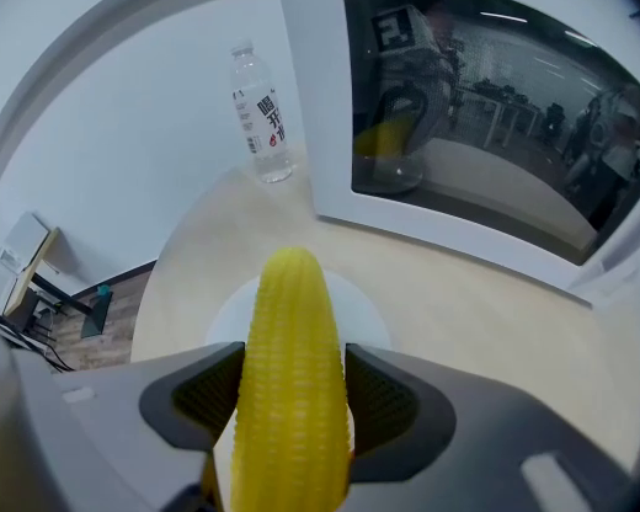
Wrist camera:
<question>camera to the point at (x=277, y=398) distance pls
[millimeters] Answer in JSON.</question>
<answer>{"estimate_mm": 76}</answer>
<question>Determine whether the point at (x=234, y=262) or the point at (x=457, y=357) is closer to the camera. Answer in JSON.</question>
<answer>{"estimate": "point at (x=457, y=357)"}</answer>
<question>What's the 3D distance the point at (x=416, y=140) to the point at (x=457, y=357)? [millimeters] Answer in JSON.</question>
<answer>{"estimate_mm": 181}</answer>
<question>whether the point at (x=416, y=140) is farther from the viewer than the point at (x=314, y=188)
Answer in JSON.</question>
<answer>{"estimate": false}</answer>
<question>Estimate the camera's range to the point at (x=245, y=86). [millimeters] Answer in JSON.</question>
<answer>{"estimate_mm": 187}</answer>
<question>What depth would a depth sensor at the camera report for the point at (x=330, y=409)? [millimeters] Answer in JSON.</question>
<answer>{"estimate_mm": 78}</answer>
